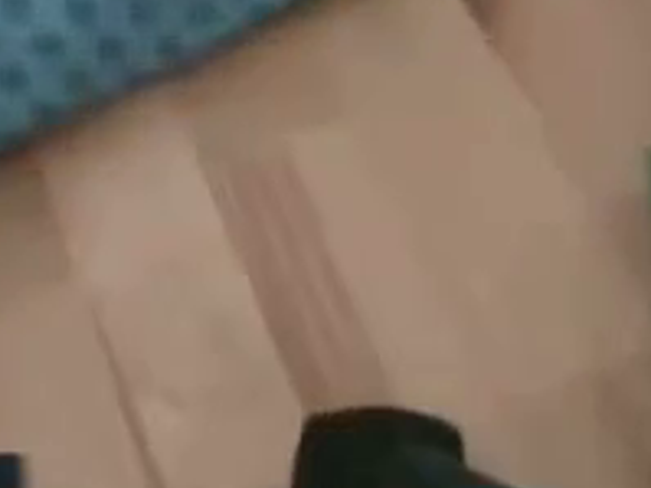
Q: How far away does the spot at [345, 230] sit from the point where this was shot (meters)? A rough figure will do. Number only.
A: 0.31
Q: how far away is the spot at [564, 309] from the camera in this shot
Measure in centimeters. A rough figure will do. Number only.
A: 29
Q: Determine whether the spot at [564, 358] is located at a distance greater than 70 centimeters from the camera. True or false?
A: False.
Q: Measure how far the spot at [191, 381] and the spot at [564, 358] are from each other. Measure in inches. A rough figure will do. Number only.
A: 4
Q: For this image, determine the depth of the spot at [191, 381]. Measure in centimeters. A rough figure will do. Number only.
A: 30
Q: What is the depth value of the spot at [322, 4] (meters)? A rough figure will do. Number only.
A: 0.34
